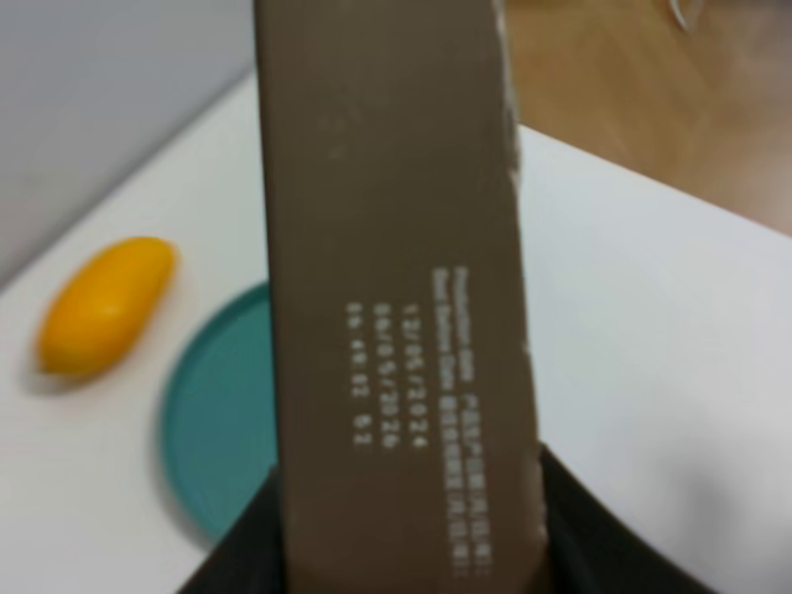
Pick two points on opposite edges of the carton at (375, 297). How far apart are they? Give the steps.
True size ≈ 3.1 cm
Edges: (273, 303), (522, 289)
Apparent size = √((522 - 273)² + (303 - 289)²) = 249 px
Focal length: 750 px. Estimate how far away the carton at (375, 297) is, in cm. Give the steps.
Depth = focal length · true size / apparent size = 750 · 3.1 / 249 = 9.3 cm
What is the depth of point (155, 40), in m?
0.699
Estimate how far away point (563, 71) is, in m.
1.640
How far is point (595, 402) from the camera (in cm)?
50.5
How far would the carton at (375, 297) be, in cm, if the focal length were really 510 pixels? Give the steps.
Depth = focal length · true size / apparent size = 510 · 3.1 / 249 = 6.3 cm
